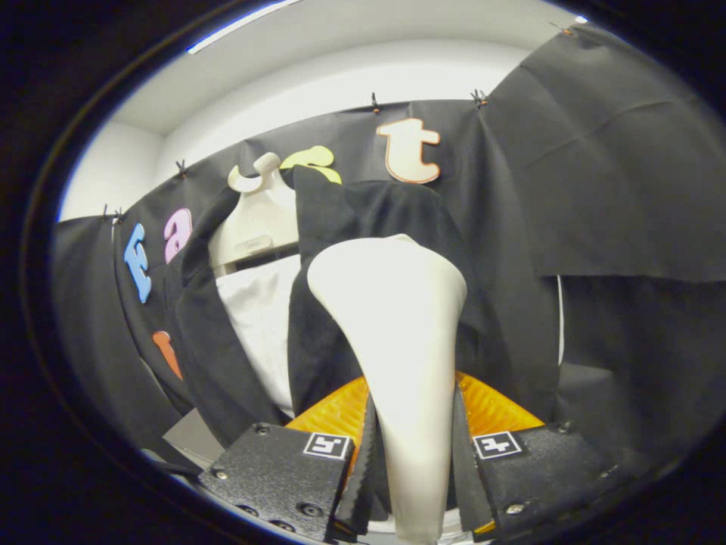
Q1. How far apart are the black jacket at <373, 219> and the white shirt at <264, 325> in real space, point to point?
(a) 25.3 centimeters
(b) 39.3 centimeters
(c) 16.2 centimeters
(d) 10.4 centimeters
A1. (c)

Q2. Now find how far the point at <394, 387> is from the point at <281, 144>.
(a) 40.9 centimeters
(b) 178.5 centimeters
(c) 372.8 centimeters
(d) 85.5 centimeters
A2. (d)

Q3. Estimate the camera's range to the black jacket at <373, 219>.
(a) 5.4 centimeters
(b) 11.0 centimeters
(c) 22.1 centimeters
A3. (c)

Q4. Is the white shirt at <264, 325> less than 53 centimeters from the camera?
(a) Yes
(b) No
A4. (a)

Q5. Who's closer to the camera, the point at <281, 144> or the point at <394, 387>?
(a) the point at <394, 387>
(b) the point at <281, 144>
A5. (a)

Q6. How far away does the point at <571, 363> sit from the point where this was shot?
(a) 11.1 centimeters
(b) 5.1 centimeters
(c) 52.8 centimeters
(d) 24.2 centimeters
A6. (c)

